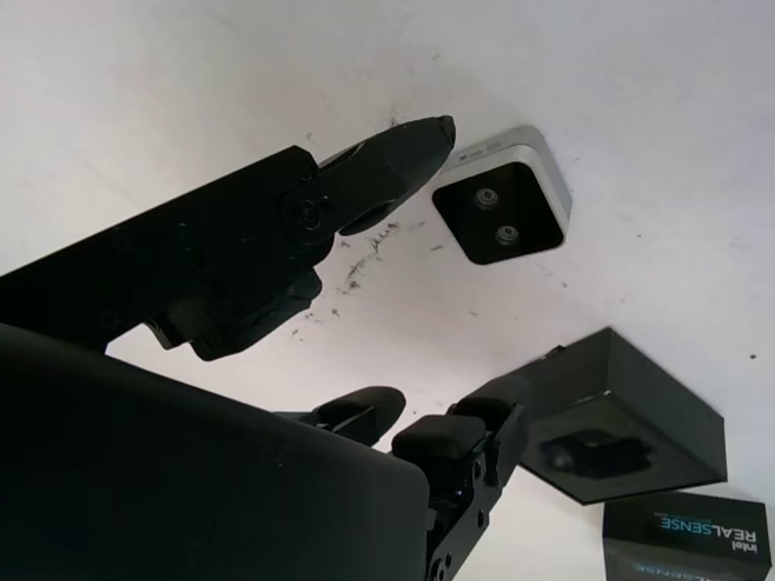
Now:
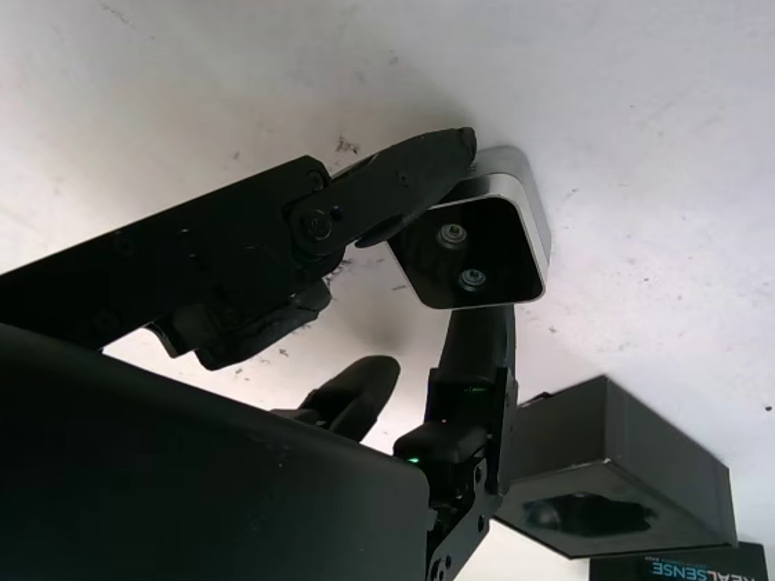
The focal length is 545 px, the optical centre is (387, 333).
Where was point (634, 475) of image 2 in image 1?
[633, 409]
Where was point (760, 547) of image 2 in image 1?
[762, 505]
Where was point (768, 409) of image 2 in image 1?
[753, 357]
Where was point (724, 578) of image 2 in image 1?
[727, 532]
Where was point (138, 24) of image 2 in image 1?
[240, 29]
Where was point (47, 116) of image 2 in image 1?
[158, 104]
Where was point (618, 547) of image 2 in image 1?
[624, 488]
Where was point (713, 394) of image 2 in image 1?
[705, 344]
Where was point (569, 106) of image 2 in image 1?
[573, 90]
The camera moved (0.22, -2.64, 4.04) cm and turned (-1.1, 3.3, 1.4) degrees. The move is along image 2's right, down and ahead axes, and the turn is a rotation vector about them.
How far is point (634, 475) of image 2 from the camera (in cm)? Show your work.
Same point in image 1: (633, 409)
Lens distortion: small
With the camera's turn undone = (633, 409) rotated by (1.1, -3.3, -1.4) degrees = (597, 391)
Parallax in y = 391 − 475 = -84 px
Pixels from centre = 391 − 333 = 58 px
Depth = (focal length × move down − pixels from centre × move ahead) ÷ parallax = (545 × (-2.64) − 58 × 4.04) ÷ (-84) = (-1438.8 − 234.32) ÷ (-84) = -1673.12 ÷ (-84) = 19.9 cm
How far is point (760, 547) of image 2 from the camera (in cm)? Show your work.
Same point in image 1: (762, 505)
Lens distortion: small
With the camera's turn undone = (762, 505) rotated by (1.1, -3.3, -1.4) degrees = (719, 479)
Parallax in y = 479 − 547 = -68 px
Pixels from centre = 479 − 333 = 146 px
Depth = (focal length × move down − pixels from centre × move ahead) ÷ parallax = (545 × (-2.64) − 146 × 4.04) ÷ (-68) = (-1438.8 − 589.84) ÷ (-68) = -2028.64 ÷ (-68) = 29.8 cm
